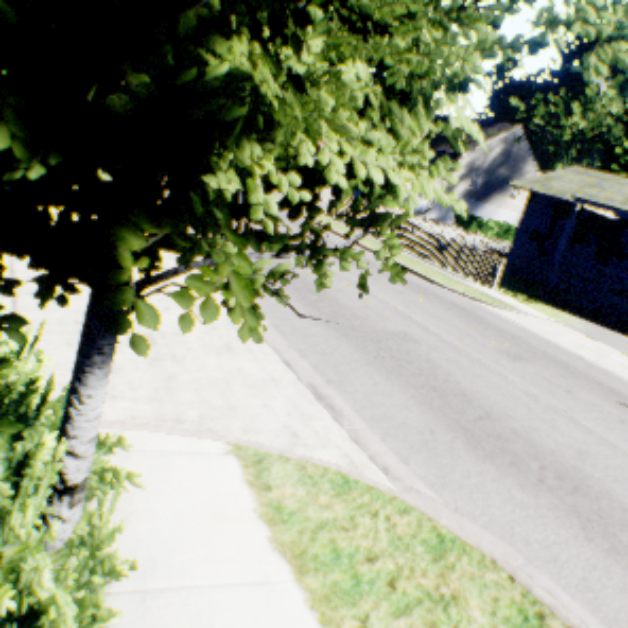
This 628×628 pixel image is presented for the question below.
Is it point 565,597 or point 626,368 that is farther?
point 626,368

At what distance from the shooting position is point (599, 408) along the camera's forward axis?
38.0ft

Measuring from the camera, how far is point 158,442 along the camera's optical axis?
5803 millimetres

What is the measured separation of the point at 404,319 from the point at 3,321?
12.7m

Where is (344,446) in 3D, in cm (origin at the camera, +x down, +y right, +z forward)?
(138, 35, 693)

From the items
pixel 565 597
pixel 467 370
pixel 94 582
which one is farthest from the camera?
pixel 467 370

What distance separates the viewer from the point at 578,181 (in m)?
34.8

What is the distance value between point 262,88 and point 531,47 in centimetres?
73

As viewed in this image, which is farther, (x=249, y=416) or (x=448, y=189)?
(x=448, y=189)

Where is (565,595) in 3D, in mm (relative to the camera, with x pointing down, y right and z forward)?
(2271, 2038, 5200)

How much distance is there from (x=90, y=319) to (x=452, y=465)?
5129 mm

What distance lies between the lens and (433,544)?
17.3 ft

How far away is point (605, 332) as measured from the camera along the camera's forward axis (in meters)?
22.9

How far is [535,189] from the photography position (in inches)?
1296

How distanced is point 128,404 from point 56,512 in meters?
3.37

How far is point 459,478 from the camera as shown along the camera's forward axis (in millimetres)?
6894

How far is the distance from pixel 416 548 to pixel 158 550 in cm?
197

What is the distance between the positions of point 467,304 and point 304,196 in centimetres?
1805

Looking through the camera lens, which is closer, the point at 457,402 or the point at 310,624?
the point at 310,624

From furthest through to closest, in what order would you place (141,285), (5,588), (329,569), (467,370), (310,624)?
(467,370)
(329,569)
(310,624)
(141,285)
(5,588)

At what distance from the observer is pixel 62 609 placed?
285cm

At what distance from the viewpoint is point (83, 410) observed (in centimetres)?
308

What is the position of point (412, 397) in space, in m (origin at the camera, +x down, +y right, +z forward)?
(1.17, 1.39, 9.20)
